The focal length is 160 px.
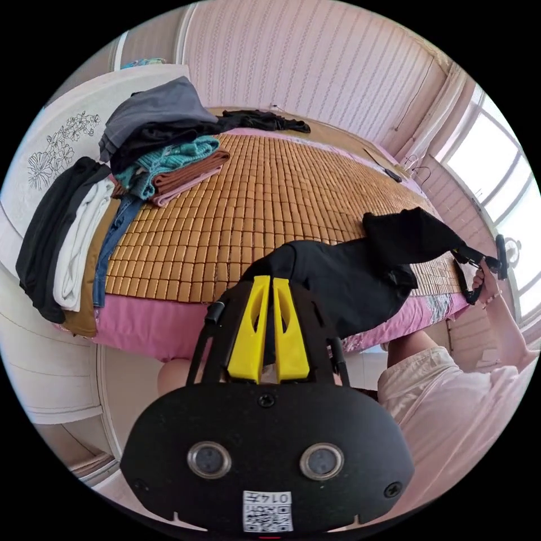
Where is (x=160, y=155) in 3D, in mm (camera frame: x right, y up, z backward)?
(-281, 298, -262)

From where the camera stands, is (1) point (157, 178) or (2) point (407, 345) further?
(2) point (407, 345)

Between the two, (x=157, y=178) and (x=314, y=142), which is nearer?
(x=157, y=178)

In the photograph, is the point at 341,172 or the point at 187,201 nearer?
the point at 187,201

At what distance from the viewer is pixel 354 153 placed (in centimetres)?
91.5

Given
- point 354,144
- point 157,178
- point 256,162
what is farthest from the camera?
point 354,144

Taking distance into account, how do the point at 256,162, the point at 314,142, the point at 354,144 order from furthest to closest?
the point at 354,144
the point at 314,142
the point at 256,162

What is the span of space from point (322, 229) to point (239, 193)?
0.28 m

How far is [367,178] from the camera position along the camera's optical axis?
0.72m

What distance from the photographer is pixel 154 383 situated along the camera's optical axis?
23.98 inches

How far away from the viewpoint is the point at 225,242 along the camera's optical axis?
1.198ft

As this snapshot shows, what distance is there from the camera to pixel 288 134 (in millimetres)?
810

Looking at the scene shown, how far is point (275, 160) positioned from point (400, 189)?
3.088 ft

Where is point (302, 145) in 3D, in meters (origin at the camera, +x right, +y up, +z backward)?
(0.171, 0.773, -0.745)

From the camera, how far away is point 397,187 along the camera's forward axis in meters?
0.82

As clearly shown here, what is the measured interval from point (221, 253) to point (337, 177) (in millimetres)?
648

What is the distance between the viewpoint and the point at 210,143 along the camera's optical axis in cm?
35.3

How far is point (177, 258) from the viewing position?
328 millimetres

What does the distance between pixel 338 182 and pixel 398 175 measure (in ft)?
3.46

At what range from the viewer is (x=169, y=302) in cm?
29.0

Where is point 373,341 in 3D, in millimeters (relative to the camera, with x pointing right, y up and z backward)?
(273, -179, -363)

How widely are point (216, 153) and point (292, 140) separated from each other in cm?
64.6

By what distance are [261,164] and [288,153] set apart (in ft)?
0.75
